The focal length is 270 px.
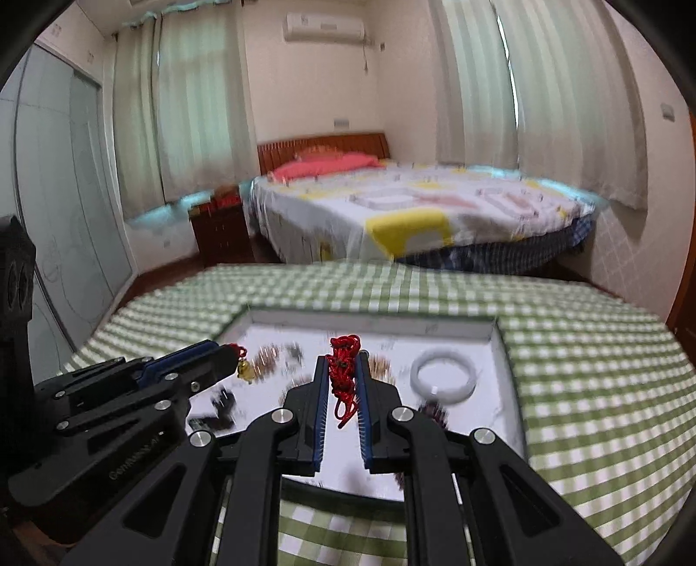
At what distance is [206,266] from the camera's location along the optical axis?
2044mm

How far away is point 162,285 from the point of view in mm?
1883

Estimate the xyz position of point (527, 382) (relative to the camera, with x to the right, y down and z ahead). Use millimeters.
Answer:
(199, 89, 223)

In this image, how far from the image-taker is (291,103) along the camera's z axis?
80.75 inches

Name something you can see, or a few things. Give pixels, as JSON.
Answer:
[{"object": "white bangle", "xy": [444, 377]}]

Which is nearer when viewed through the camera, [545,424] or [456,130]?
[545,424]

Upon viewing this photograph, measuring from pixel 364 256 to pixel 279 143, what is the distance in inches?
86.16

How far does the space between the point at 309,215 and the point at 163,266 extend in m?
2.131

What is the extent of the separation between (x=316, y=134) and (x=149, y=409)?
2.798 m

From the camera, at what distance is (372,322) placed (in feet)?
1.047

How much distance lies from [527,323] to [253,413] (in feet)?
1.181

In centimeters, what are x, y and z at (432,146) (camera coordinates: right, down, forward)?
(82.2, -135.9, 199.2)

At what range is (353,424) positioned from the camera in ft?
0.730

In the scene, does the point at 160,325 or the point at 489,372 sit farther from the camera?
the point at 160,325

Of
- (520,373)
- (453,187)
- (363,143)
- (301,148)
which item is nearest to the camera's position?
(520,373)

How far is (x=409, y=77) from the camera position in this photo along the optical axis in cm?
179.8

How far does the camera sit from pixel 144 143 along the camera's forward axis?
5.029 ft

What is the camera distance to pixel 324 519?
0.146 meters
